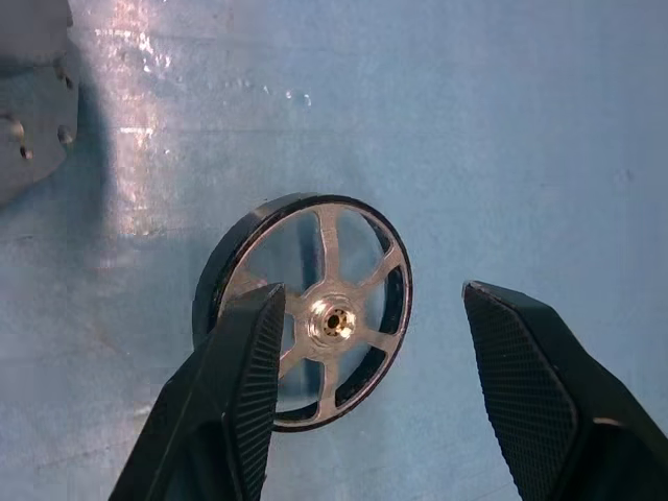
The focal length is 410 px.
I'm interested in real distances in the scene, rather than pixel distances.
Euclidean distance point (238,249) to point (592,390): 10.5cm
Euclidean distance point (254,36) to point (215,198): 7.1cm
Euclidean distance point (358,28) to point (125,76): 10.8cm
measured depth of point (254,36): 17.0cm
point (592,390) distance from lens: 6.3cm
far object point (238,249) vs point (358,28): point (358,28)
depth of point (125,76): 14.5cm
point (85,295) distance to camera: 14.2cm
